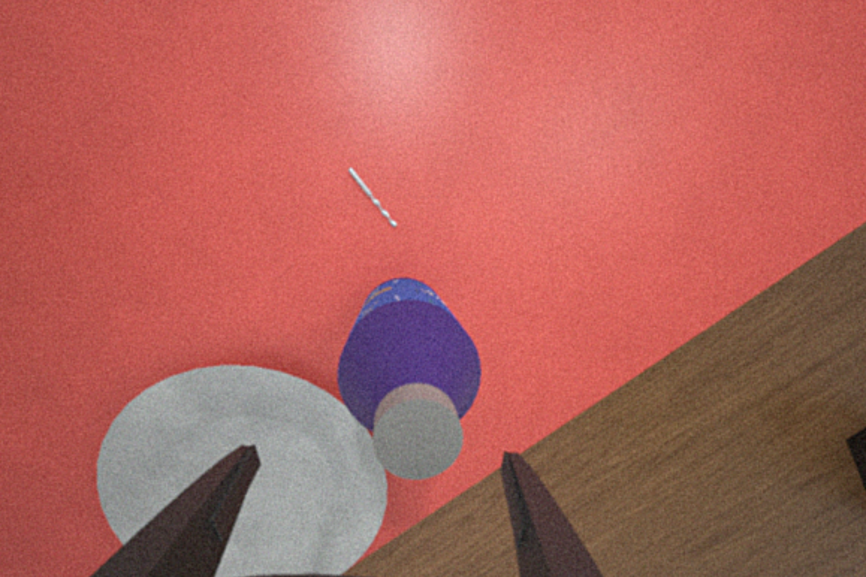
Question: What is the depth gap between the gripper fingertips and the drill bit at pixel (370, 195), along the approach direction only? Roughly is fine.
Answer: 210 mm

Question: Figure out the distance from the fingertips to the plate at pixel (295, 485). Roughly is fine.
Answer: 262 mm

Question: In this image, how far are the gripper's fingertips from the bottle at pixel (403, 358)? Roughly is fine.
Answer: 45 mm

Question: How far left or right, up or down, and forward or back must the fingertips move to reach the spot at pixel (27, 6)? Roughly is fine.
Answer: Left: 235 mm; up: 149 mm; forward: 222 mm

